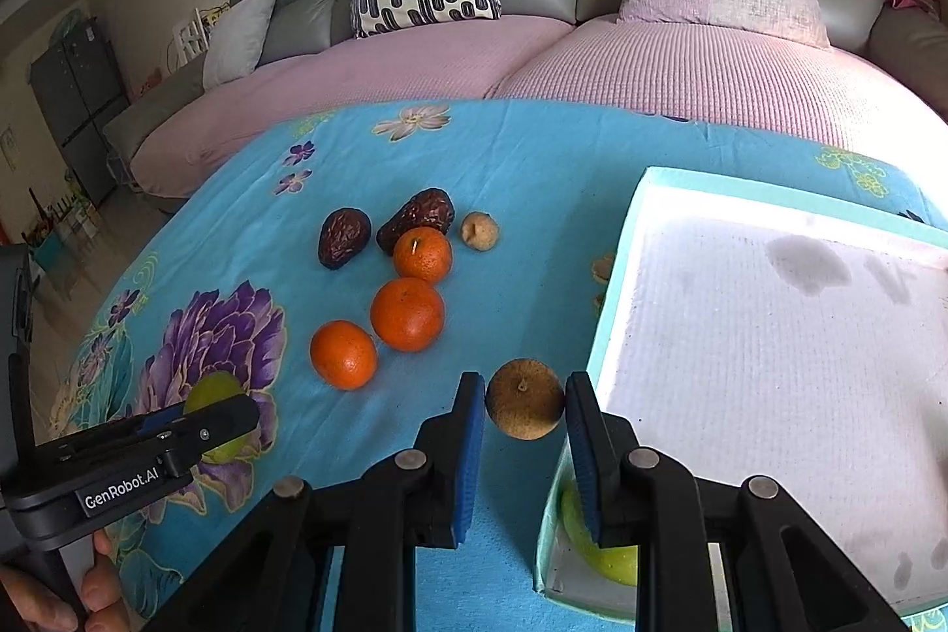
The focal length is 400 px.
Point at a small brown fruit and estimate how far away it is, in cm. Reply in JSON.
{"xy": [523, 393], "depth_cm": 11.7}
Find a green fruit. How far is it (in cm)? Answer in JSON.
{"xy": [618, 564], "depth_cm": 9.9}
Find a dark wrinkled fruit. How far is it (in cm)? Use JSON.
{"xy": [429, 207], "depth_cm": 24.5}
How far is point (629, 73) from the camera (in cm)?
41.7
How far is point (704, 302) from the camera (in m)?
0.195
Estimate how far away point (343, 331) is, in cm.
18.1
